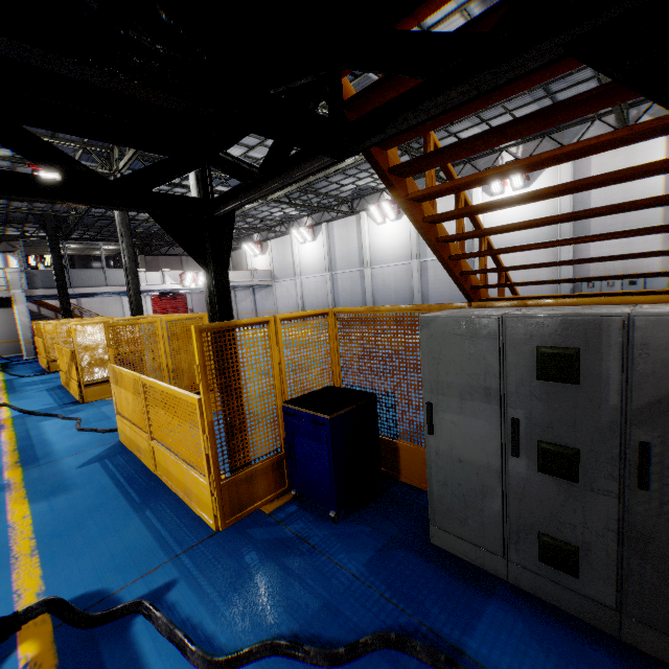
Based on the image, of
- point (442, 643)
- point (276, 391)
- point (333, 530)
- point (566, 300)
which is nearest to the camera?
point (442, 643)

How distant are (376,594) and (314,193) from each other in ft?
73.7

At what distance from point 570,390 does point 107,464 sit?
21.1 feet

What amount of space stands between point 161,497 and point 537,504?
170 inches

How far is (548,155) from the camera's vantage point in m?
2.55

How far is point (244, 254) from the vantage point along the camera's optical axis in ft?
118

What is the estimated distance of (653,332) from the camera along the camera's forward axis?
1895 millimetres

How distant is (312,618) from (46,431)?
25.3 feet

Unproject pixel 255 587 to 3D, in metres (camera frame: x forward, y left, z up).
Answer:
(2.88, 0.68, -2.19)

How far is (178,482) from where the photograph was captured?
4.38 metres

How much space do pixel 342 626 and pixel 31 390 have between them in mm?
13820

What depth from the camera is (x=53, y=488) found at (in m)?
4.83

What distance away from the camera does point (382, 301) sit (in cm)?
2402

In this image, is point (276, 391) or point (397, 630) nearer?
point (397, 630)

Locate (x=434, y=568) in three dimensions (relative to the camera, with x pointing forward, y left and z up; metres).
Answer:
(2.94, -0.88, -2.05)

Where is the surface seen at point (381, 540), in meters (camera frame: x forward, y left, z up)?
(3.30, -0.46, -2.04)

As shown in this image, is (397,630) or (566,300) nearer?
(397,630)

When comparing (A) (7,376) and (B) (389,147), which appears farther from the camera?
(A) (7,376)

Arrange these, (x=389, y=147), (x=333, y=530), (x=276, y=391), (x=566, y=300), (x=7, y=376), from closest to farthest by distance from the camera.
(x=566, y=300) < (x=389, y=147) < (x=333, y=530) < (x=276, y=391) < (x=7, y=376)

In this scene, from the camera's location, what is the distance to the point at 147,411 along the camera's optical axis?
4875 mm

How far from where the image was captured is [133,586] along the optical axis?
3.00 m

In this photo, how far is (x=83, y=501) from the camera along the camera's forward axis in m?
4.44

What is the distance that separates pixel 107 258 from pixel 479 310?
3910 cm
